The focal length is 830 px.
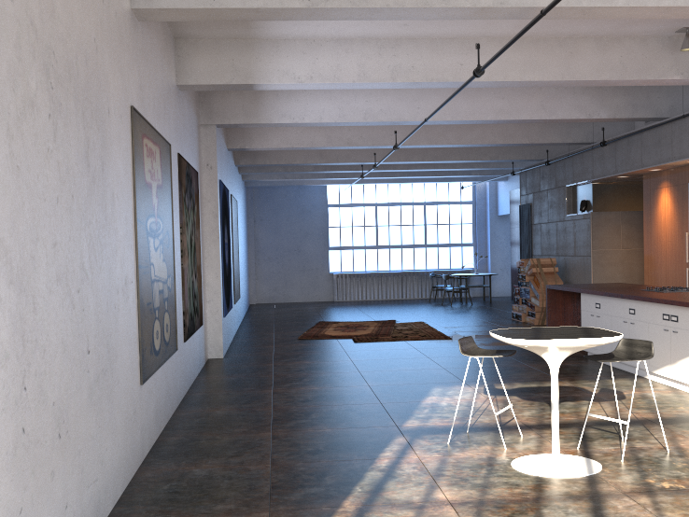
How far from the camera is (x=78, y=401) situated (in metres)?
4.33

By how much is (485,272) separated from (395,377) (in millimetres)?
16344

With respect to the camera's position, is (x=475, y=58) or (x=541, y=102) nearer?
(x=475, y=58)

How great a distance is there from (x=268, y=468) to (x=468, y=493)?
1.53 meters

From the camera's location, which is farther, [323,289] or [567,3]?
[323,289]

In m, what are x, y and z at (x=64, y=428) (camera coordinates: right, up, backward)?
(-1.37, -0.84, -4.04)

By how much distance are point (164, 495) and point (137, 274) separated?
1.73 meters

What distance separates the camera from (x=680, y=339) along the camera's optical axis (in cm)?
855

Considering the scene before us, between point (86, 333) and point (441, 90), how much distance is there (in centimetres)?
892

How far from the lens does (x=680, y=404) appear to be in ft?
25.9

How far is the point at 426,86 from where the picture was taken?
9.79m

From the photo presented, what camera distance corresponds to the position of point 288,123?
12.3m

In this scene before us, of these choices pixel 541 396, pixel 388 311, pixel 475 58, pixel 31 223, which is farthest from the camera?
pixel 388 311

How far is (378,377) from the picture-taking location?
10.1 meters

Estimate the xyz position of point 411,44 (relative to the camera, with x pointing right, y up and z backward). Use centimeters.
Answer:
(76, 245, -952)

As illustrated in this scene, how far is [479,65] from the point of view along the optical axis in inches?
327

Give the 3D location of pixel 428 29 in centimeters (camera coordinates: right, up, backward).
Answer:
(93, 252, -916)

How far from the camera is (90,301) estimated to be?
184 inches

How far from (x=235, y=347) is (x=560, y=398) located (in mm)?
6621

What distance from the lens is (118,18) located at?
585 centimetres

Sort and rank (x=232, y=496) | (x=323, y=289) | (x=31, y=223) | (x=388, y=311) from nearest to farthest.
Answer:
(x=31, y=223) → (x=232, y=496) → (x=388, y=311) → (x=323, y=289)

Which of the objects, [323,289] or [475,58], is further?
[323,289]

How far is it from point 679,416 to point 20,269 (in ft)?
19.7
